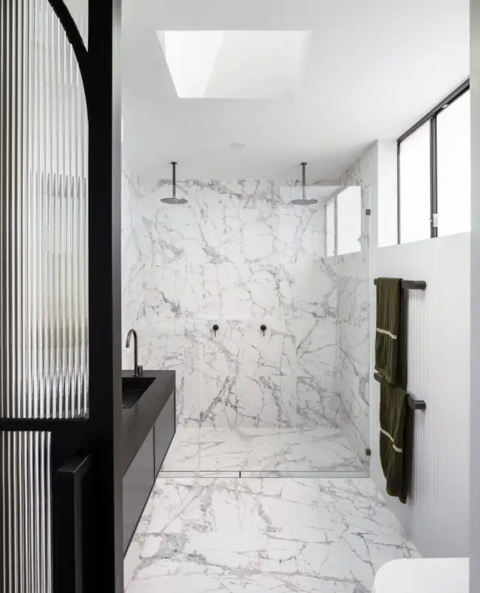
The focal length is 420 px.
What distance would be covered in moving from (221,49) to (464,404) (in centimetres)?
214

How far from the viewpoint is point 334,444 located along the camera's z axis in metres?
3.25

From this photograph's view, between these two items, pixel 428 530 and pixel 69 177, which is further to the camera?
pixel 428 530

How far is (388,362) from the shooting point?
2.42 meters

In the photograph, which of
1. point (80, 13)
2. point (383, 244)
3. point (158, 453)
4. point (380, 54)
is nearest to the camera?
point (80, 13)

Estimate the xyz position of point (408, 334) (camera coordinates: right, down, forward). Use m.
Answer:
(0.94, 0.21, 2.36)

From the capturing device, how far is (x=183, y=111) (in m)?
2.37

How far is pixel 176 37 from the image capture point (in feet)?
7.06

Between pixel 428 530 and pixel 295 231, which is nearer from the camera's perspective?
pixel 428 530

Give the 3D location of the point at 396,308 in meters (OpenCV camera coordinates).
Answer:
(0.88, 0.07, 2.38)

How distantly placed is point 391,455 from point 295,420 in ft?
3.67

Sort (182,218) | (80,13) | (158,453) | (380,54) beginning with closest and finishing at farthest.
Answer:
(80,13) → (380,54) → (158,453) → (182,218)

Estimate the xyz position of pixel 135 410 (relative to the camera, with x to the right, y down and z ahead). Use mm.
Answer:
(-420, 457, 1699)

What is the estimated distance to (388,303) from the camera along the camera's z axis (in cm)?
249

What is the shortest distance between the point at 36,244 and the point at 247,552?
2050mm

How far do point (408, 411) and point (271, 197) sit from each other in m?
1.96

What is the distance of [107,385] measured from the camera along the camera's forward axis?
80cm

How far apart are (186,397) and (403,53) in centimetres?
290

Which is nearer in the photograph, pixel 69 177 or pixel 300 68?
pixel 69 177

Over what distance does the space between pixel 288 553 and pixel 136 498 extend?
1047mm

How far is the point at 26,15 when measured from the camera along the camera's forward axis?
0.79m

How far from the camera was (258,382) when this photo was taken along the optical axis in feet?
11.7

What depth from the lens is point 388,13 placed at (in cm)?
149
